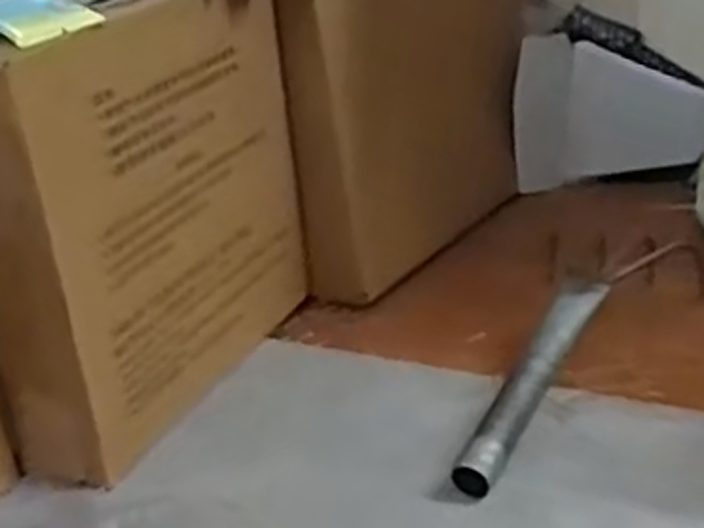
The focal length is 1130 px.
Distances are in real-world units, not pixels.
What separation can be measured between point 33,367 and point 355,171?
31.4 centimetres

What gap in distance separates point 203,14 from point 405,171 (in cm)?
26.0

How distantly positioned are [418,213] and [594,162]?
0.714 ft

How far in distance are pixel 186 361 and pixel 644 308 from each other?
0.337 meters

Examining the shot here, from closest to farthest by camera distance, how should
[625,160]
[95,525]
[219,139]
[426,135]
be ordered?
[95,525]
[219,139]
[426,135]
[625,160]

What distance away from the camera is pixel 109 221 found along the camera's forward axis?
679 millimetres

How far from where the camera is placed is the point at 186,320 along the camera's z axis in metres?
0.763

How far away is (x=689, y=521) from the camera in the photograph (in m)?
0.606

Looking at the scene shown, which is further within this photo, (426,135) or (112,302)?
(426,135)

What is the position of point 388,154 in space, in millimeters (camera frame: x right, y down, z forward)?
(29, -89, 923)

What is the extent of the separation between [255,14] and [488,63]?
309mm

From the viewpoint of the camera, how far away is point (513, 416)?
685mm

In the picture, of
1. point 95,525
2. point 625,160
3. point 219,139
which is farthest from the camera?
point 625,160

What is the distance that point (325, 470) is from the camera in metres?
0.672

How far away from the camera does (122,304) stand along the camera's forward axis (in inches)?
27.39

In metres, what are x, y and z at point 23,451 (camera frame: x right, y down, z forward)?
(-0.209, 0.119, 0.712)

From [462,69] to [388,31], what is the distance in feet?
0.435

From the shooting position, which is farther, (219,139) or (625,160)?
(625,160)

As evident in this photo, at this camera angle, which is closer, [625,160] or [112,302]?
[112,302]

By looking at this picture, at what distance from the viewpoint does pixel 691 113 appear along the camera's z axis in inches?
41.91

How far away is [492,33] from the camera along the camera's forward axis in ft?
3.450

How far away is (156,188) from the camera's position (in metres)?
0.721

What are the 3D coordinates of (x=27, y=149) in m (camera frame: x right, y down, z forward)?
(-0.178, -0.063, 0.609)
